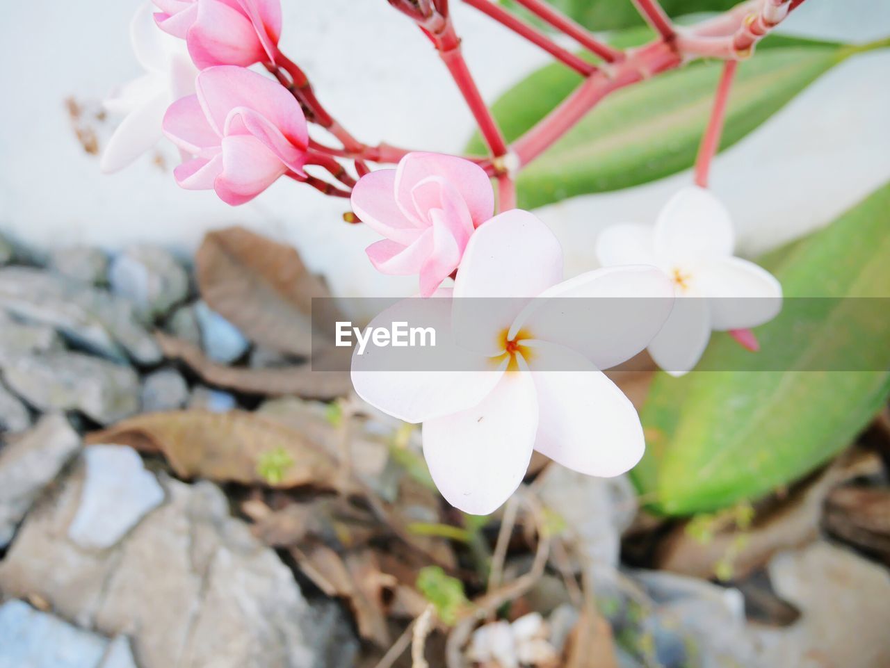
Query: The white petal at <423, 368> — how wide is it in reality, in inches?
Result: 1.0 inches
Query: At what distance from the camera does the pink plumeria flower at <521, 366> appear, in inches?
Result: 7.0 inches
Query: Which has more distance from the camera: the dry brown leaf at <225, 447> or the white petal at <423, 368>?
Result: the dry brown leaf
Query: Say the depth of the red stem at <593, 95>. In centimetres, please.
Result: 23.4 centimetres
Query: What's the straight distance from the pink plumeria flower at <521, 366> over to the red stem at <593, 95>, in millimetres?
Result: 93 millimetres
